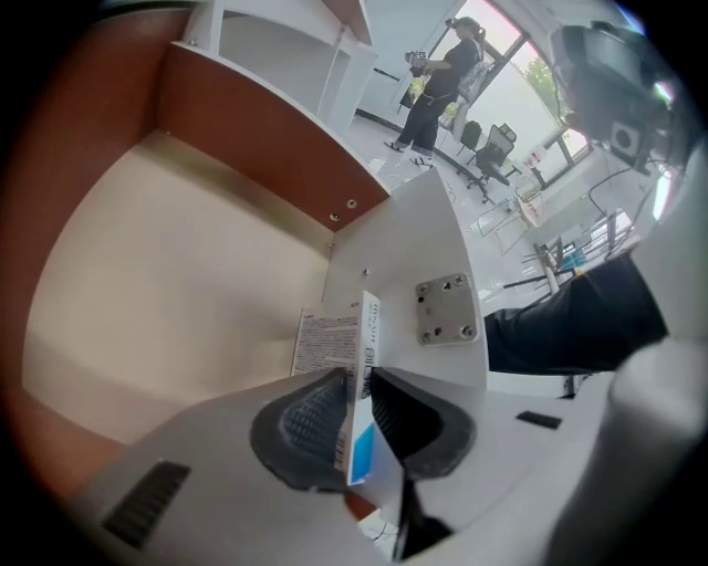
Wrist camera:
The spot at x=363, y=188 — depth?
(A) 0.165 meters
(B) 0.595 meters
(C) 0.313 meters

(A) 0.165 meters

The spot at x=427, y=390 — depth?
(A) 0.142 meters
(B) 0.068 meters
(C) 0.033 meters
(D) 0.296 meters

(B) 0.068 meters

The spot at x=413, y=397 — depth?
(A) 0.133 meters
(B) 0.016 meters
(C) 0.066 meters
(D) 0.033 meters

(C) 0.066 meters

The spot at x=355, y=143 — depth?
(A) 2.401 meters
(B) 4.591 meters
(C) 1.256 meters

(C) 1.256 meters

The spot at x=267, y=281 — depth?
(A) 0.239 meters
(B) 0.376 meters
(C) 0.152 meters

(C) 0.152 meters

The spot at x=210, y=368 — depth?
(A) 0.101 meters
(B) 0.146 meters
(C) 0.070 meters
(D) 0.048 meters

(A) 0.101 meters

